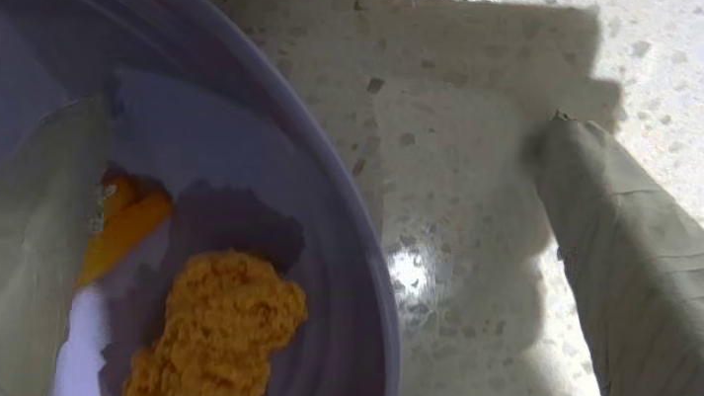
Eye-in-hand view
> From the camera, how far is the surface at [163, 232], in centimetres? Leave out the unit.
13.6
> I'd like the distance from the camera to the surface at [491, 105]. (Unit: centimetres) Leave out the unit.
13.4
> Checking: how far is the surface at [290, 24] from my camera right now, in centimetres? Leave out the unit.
12.4
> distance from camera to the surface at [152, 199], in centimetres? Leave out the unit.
13.1
